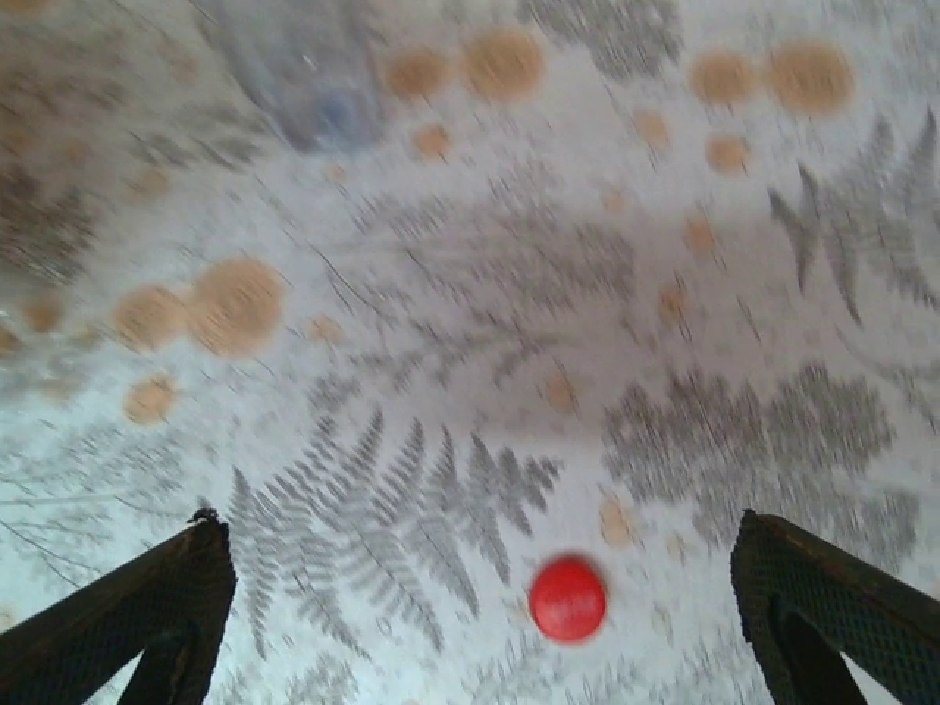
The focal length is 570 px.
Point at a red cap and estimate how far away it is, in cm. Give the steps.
Location: (569, 599)
Opposite edges: (528, 599), (607, 599)
Size in the image = 607 - 528 = 79 px
Physical size ≈ 3.1 cm
Distance = focal length · physical size / size in the image = 570 · 3.1 / 79 = 22.4 cm
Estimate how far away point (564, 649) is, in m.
0.23
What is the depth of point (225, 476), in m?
0.24
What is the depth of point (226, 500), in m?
0.24
